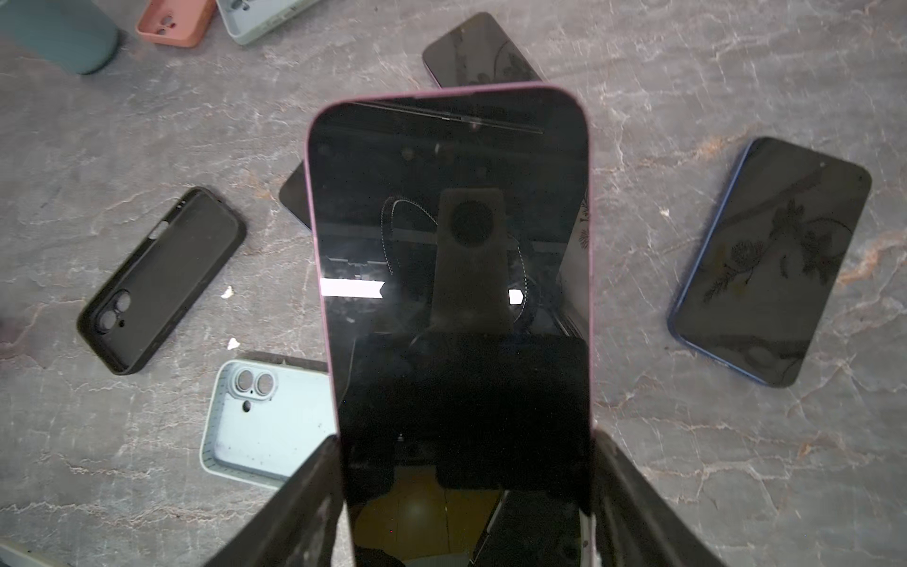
[request] How long is the dark phone at pixel (754, 296) in reality? Use a full sentence.
[reply] At its longest, the dark phone at pixel (754, 296) measures roughly 14.6cm.
